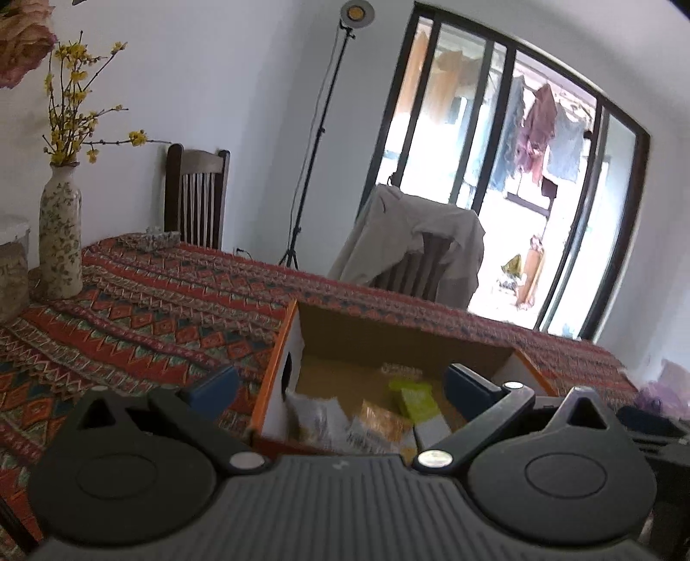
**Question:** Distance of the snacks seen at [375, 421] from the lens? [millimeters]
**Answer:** Around 275 millimeters.

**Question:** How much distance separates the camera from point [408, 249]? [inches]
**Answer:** Around 48.9 inches.

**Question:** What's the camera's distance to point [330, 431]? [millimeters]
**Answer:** Around 257 millimeters.

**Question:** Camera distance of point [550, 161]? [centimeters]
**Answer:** Around 250.2 centimeters.

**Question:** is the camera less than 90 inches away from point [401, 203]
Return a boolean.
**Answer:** True

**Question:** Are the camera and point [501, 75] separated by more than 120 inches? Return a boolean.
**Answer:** False

